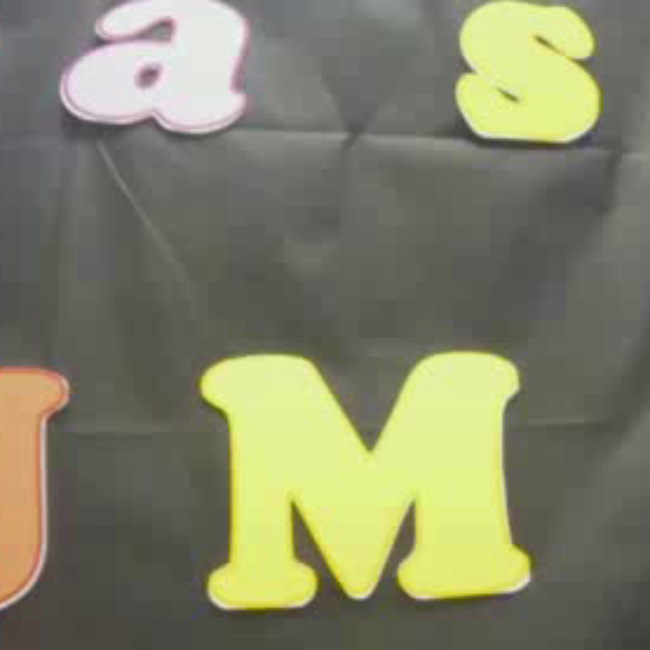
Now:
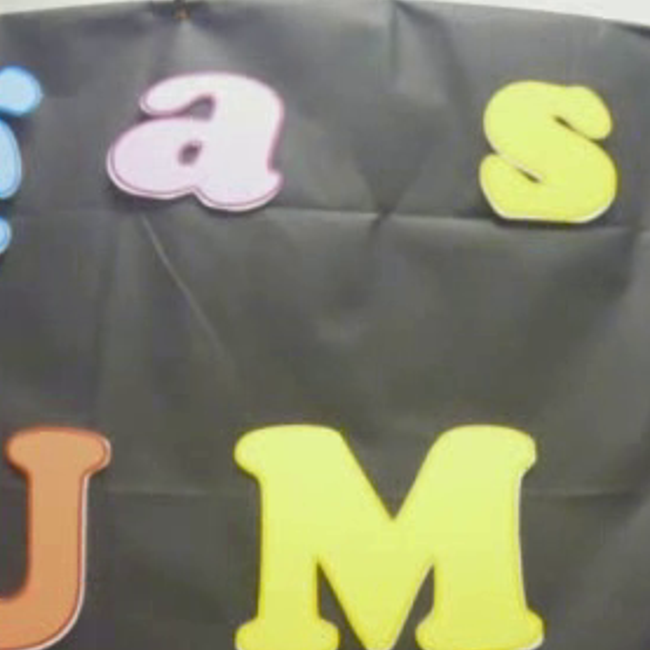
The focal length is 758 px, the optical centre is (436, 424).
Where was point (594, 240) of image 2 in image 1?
[576, 160]
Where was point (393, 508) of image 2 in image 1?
[369, 441]
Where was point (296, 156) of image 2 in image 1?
[262, 76]
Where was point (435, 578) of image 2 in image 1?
[415, 516]
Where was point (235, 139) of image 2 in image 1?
[197, 61]
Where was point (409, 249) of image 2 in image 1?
[381, 170]
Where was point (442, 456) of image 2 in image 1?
[420, 386]
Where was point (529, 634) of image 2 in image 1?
[515, 573]
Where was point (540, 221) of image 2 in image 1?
[520, 141]
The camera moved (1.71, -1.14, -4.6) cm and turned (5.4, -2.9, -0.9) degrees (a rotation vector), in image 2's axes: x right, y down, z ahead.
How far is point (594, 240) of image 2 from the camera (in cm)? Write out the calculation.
In image 1: (576, 160)
Lens distortion: too large to triangulate
Depth ~ 92.0 cm
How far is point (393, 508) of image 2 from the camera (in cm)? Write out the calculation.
In image 1: (369, 441)
Lens distortion: too large to triangulate
Depth ~ 83.2 cm
